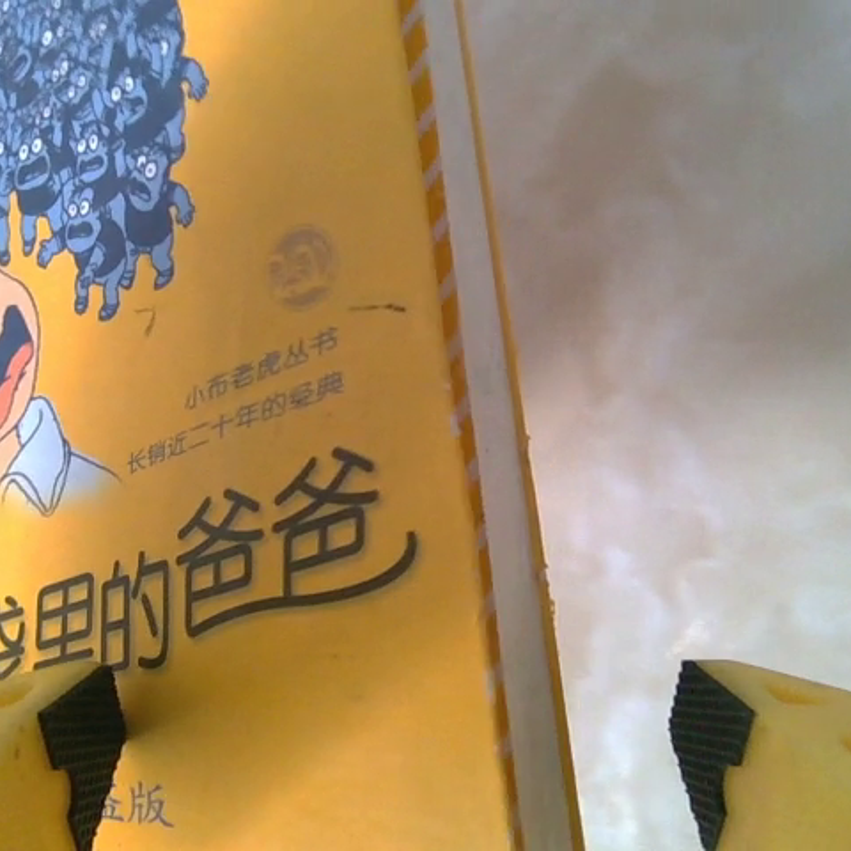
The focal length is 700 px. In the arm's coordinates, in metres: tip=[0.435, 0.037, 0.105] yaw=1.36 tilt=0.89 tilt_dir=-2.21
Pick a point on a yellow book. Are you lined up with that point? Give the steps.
Yellow book: pixel (181, 445)
Spot straight below the gripper: (398, 696)
Error right in the image ≈ -0.018 m
Error up in the image ≈ 0.034 m
Image right, in the arm's axes = (cos(yaw), sin(yaw)) = (cos(1.36), sin(1.36)) = (0.209, 0.978)
Image up, in the arm's axes = (-sin(yaw), cos(yaw)) = (-0.978, 0.209)
Move = error right × image right + error up × image up = -0.018 × (0.209, 0.978) + 0.034 × (-0.978, 0.209) = (-0.037, -0.010) m
Target = tip + move = (0.435, 0.037) + (-0.037, -0.010) = (0.398, 0.027) m
Distance to move = √((-0.037)² + (-0.010)²) = 0.038 m
Lined up (within 0.02 m)? 0.038 ≥ 0.02, so no
